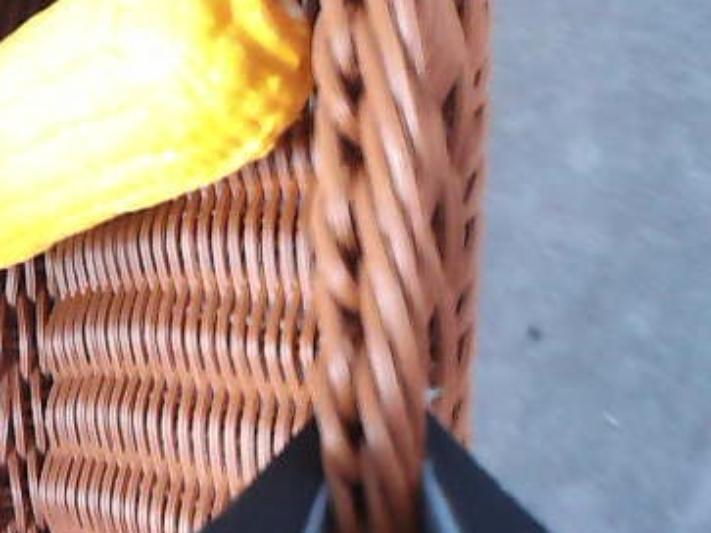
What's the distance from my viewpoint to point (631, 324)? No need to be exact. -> 0.27 metres.
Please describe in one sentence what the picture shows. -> The picture shows a close view of a brown woven basket with a bright yellow, elongated object inside it.
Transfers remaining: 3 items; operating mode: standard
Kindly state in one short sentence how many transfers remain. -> There are 3 items remaining to be transferred.
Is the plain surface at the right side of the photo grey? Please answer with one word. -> Yes
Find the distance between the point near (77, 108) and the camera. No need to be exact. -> 0.16 metres.
